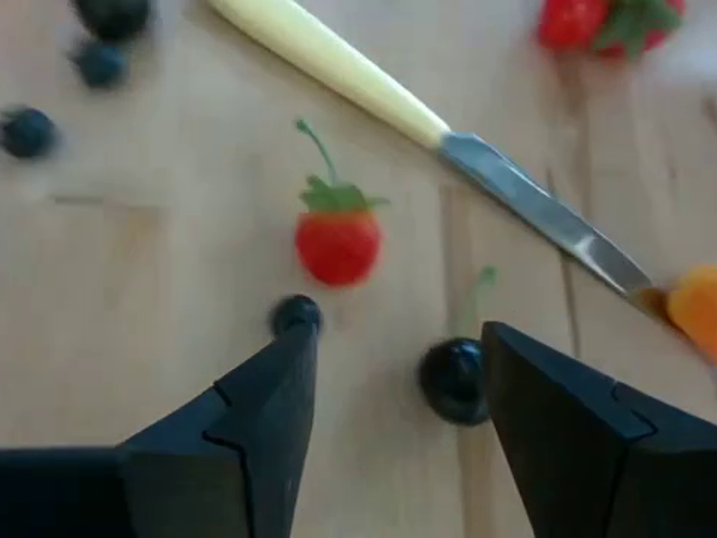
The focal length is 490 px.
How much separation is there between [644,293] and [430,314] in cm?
8.0

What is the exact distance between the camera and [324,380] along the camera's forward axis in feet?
0.465

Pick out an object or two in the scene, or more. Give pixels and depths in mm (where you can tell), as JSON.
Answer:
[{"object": "small dark berry", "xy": [295, 316]}, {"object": "small strawberry", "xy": [338, 244], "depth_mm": 139}, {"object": "dark cherry", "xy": [453, 374], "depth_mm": 132}]

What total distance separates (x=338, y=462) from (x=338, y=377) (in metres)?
0.023

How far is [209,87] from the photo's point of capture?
0.532ft

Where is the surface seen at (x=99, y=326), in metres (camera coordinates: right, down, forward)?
(-0.072, 0.016, 0.134)

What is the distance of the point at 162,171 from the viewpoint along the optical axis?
15.1 centimetres

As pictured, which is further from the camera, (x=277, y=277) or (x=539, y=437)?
(x=277, y=277)

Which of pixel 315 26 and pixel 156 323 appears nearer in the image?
pixel 156 323

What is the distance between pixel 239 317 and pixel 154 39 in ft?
0.329

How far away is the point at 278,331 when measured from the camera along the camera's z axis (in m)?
0.137

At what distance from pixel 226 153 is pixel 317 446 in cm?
9.5

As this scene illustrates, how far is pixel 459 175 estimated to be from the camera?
17.1cm

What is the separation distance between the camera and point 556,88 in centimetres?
19.2

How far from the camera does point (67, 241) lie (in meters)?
0.139

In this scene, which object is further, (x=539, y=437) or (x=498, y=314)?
(x=498, y=314)

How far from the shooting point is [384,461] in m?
0.138

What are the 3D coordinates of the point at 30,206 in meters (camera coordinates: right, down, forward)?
(-0.095, -0.018, 0.140)
